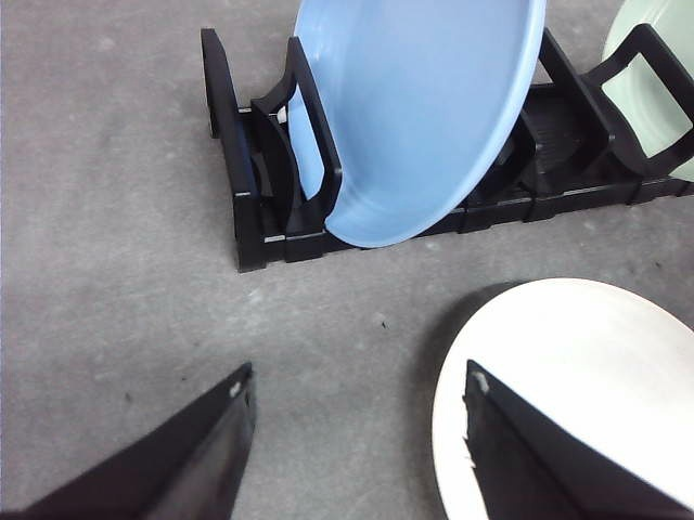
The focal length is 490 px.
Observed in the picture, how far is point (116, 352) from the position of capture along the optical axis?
26.9cm

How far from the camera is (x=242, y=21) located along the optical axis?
41.0 cm

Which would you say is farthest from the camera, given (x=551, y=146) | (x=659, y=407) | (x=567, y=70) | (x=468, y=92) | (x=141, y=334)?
(x=551, y=146)

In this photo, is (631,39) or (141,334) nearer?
(141,334)

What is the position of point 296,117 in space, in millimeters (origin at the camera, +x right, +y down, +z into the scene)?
(-44, -96, 334)

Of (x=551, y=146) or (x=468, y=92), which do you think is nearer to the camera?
(x=468, y=92)

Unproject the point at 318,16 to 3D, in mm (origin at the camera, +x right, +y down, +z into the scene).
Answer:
(-28, -161, 327)

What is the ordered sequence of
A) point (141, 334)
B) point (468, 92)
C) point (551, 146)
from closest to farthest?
point (468, 92) < point (141, 334) < point (551, 146)

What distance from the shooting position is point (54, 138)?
32.5cm

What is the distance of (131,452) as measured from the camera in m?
0.083

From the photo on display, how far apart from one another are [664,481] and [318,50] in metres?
0.342

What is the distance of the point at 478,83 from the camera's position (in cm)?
21.8

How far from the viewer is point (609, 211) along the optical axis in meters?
0.386

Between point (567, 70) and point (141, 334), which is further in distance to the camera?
point (567, 70)

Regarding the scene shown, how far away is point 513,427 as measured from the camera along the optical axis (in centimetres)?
9.3

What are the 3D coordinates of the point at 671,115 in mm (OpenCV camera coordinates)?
(237, -110, 377)

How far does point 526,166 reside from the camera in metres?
0.309

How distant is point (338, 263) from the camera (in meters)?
0.321

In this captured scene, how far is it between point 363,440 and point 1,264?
0.745ft

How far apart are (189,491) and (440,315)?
0.811ft

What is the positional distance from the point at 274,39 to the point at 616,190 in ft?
0.966

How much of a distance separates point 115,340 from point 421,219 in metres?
0.179

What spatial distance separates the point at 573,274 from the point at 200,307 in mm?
254
